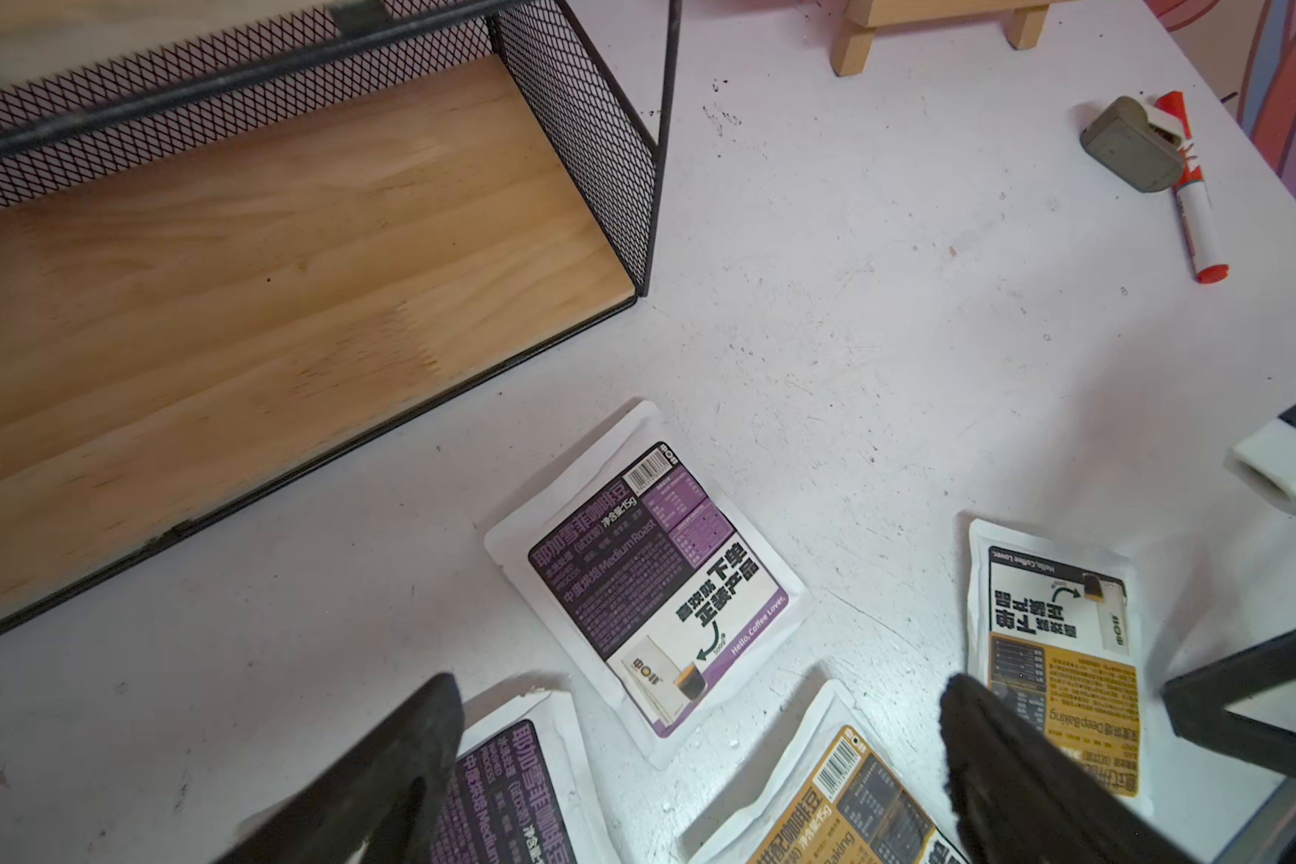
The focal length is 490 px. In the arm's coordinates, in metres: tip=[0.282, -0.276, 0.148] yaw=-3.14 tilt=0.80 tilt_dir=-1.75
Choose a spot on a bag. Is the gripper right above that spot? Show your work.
Bag: at (648, 573)
Where the gripper would land: (644, 645)
Gap right in the picture ≈ 0.000 m
Gap up in the picture ≈ 0.028 m
Picture right, in the arm's axes = (cos(yaw), sin(yaw)) = (cos(-3.14), sin(-3.14)) = (-1.000, -0.002)
Picture up, in the arm's axes = (-sin(yaw), cos(yaw)) = (0.002, -1.000)
Move = gap right × picture right + gap up × picture up = 0.000 × (-1.000, -0.002) + 0.028 × (0.002, -1.000) = (0.000, -0.028) m
Goal = tip + move = (0.282, -0.276) + (0.000, -0.028) = (0.282, -0.304) m
Length of the move = √(0.000² + (-0.028)²) = 0.028 m
Lined up (within 0.02 m)? 0.028 ≥ 0.02, so no
